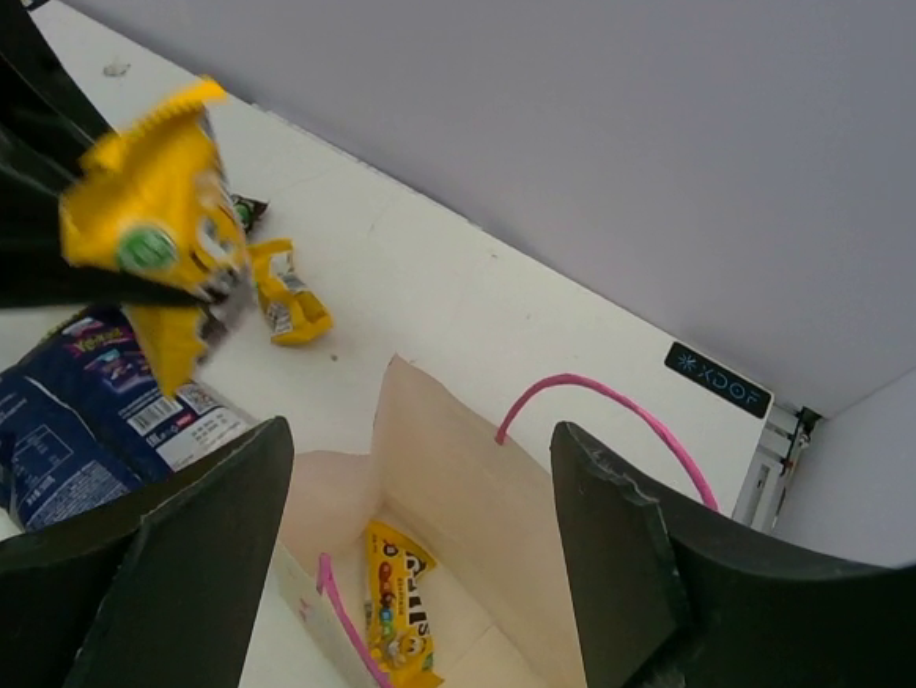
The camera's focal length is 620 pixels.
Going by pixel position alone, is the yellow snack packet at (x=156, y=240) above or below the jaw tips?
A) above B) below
A) above
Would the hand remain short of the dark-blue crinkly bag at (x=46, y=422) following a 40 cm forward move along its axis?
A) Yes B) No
B) No
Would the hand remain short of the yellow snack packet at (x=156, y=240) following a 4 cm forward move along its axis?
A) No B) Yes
B) Yes
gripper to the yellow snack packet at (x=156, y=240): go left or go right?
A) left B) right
A) left
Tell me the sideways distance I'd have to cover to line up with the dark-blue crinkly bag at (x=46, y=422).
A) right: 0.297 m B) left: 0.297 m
B) left: 0.297 m
